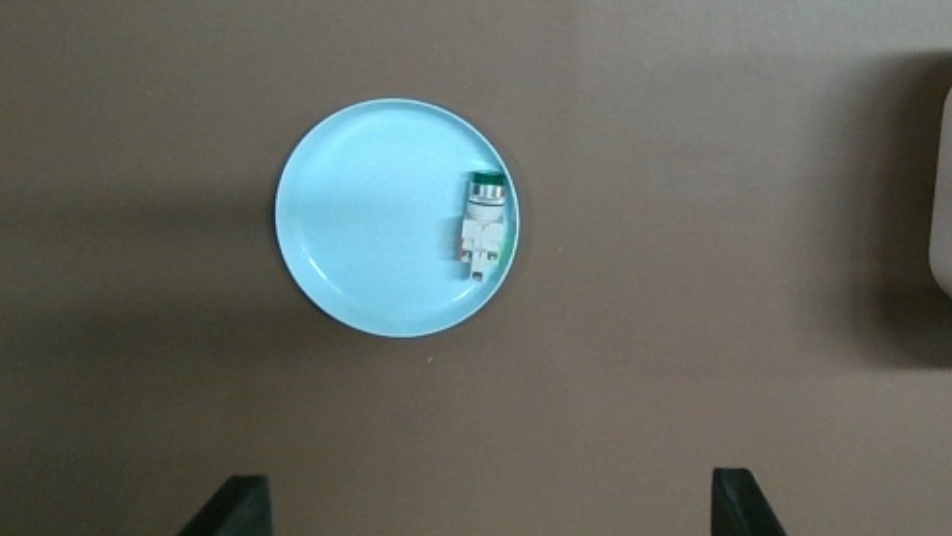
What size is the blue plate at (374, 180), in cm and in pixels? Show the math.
Real span ≈ 18.6 cm
Edge pixels: (276, 217), (519, 217)
Span in pixels = 519 - 276 = 243 px
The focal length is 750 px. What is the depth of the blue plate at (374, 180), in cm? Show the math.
Distance from the camera = focal length · real span / span in pixels = 750 · 18.6 / 243 = 57.4 cm
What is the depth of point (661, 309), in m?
0.601
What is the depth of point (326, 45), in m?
0.560
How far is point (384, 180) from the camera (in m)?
0.578
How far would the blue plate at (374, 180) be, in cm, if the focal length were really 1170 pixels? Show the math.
Distance from the camera = focal length · real span / span in pixels = 1170 · 18.6 / 243 = 89.6 cm
